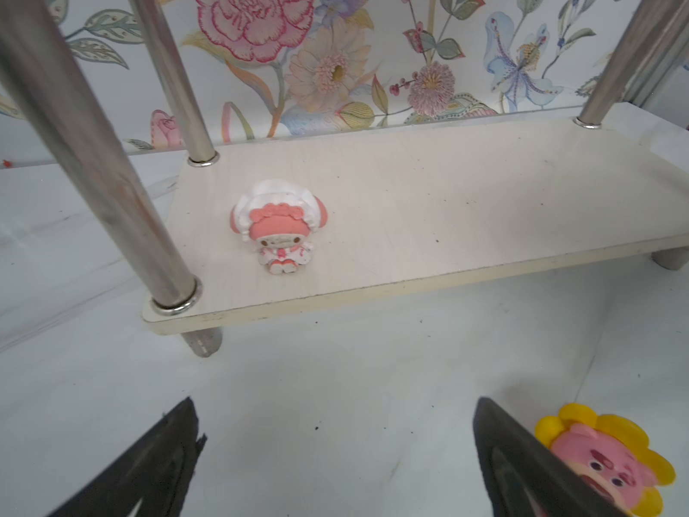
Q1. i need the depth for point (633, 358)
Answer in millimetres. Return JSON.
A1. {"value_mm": 243}

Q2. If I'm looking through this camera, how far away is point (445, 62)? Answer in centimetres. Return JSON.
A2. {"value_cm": 49.7}

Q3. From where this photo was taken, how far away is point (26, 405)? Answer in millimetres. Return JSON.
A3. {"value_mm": 203}

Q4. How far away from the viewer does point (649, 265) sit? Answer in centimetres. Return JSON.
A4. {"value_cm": 30.8}

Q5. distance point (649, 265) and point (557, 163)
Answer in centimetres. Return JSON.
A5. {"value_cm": 13.8}

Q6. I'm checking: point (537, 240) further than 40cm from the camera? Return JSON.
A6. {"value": false}

